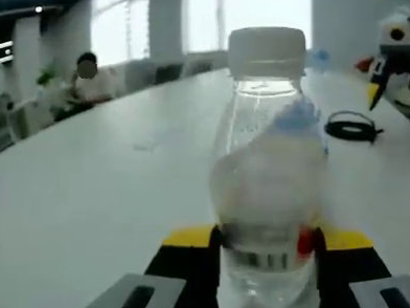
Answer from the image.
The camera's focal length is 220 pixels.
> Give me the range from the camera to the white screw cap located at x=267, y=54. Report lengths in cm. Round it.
The white screw cap located at x=267, y=54 sits about 7 cm away.
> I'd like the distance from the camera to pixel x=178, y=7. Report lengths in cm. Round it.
263 cm.
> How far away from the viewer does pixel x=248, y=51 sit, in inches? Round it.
I'd say 3 in.
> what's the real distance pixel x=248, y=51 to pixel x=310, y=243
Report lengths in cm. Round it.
Roughly 9 cm in a straight line.
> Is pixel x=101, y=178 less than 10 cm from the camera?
No.
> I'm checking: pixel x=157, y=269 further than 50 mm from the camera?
Yes.
